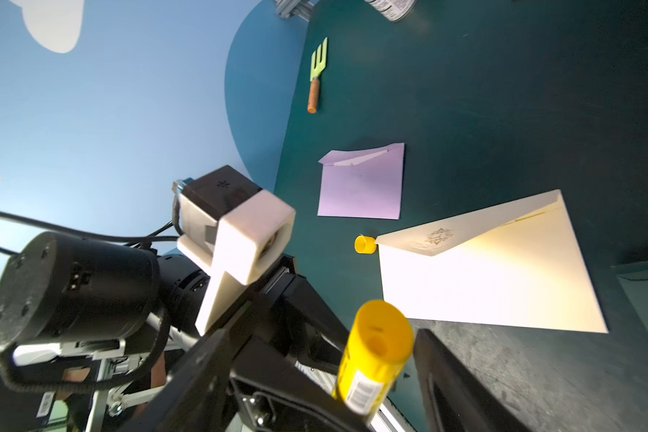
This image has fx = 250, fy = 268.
Input: how far forward along the approach axis is the cream envelope at column 490, row 265 relative to the finger tips
Give it in inches. Format: JSON
Output: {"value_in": 5.8}
Input: how far forward along the approach axis is the yellow cap at column 366, row 246 relative to the finger tips
Give it in inches. Format: JSON
Output: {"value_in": 10.2}
Input: how far forward along the approach axis is the purple envelope at column 361, row 178 relative to the finger tips
Give it in inches. Format: JSON
Output: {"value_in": 14.1}
